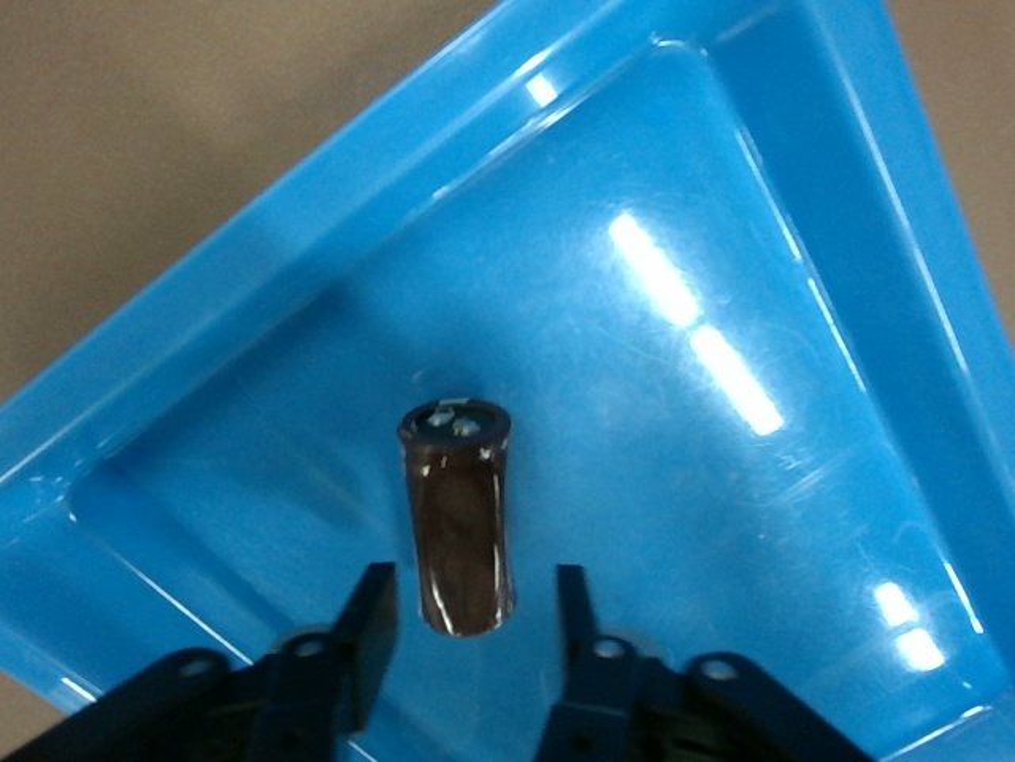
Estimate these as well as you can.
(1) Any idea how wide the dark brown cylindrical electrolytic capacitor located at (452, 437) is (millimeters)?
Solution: 22 millimeters
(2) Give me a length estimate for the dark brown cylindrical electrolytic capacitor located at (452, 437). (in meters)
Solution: 0.061 meters
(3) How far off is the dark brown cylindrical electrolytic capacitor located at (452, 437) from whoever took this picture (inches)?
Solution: 5.8 inches
